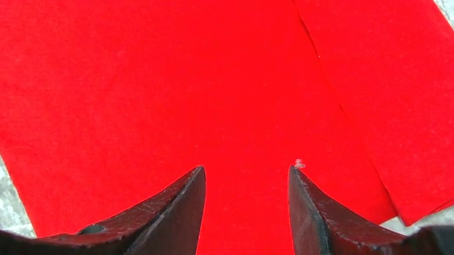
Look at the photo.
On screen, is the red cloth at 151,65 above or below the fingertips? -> In the camera image, the red cloth at 151,65 is above the fingertips.
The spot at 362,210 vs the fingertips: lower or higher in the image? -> In the image, the spot at 362,210 appears lower than the fingertips.
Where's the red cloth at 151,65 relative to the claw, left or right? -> left
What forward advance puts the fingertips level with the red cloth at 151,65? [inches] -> About 5.2 inches along the axis.
